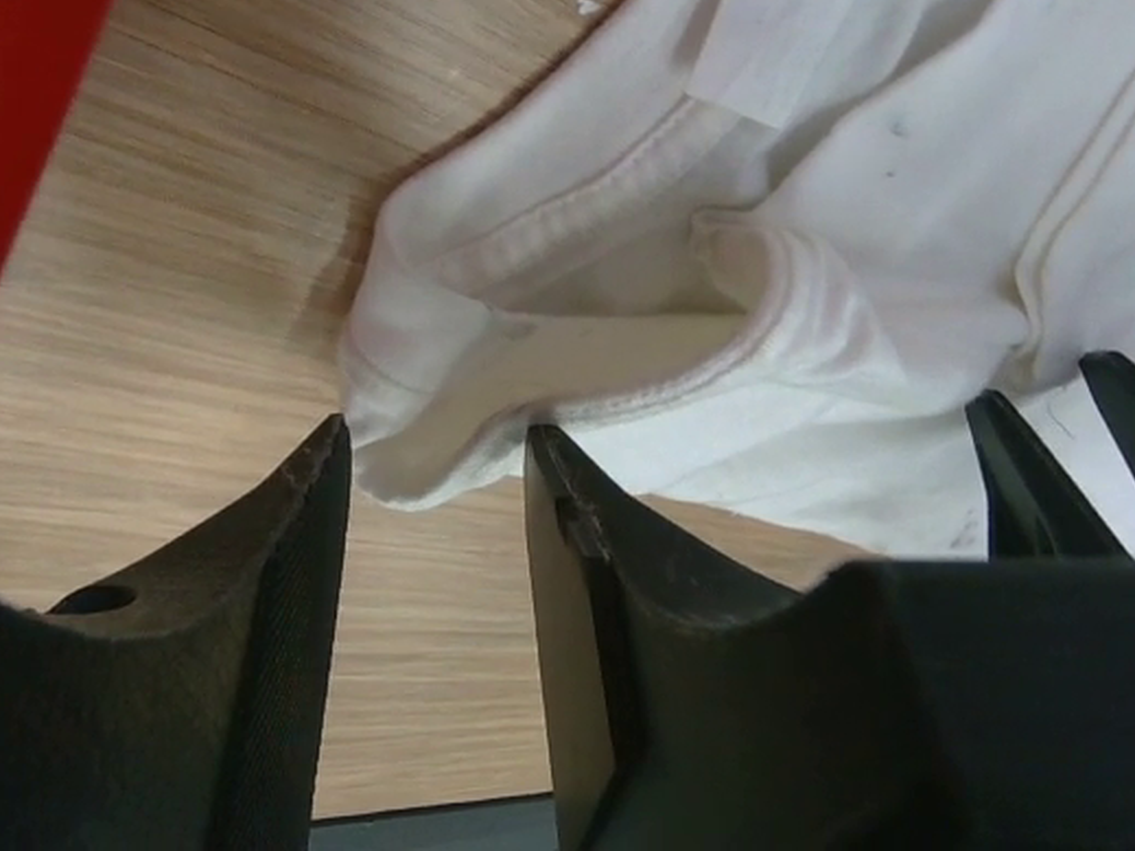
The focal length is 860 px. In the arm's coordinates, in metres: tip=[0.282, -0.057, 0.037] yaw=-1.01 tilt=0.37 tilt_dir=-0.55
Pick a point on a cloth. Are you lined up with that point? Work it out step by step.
Cloth: pixel (832, 193)
Spot straight below the gripper: (419, 386)
Error right in the picture ≈ 0.087 m
Error up in the picture ≈ 0.023 m
Picture right, in the arm's axes = (cos(yaw), sin(yaw)) = (cos(-1.01), sin(-1.01)) = (0.532, -0.847)
Picture up, in the arm's axes = (-sin(yaw), cos(yaw)) = (0.847, 0.532)
Move = error right × picture right + error up × picture up = 0.087 × (0.532, -0.847) + 0.023 × (0.847, 0.532) = (0.066, -0.061) m
Goal = tip + move = (0.282, -0.057) + (0.066, -0.061) = (0.348, -0.118) m
Distance to move = √(0.066² + (-0.061)²) = 0.090 m
Lined up (within 0.02 m)? 0.090 ≥ 0.02, so no
